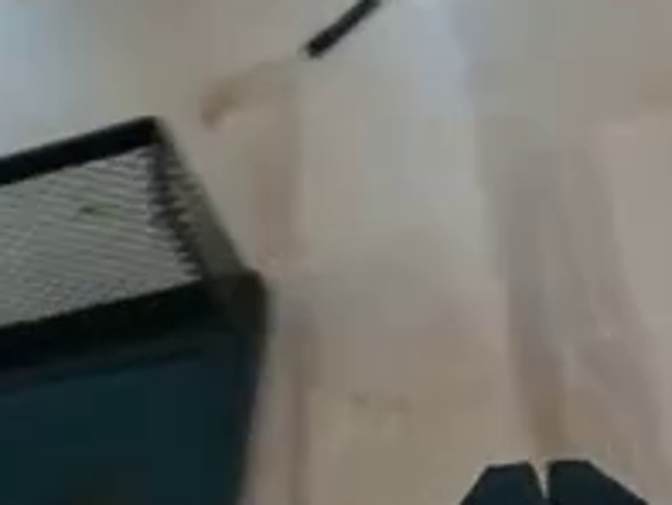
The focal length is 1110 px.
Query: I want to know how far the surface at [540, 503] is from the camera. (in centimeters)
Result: ~9.2 centimeters.
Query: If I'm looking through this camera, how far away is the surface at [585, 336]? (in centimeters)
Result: ~21.2 centimeters.
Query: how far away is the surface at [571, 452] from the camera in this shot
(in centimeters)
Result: ~19.4 centimeters.
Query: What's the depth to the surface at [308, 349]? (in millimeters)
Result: ~239 millimeters.
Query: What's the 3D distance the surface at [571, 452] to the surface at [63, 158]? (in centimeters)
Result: ~11.7 centimeters.
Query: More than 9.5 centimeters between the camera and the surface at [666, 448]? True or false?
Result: True.
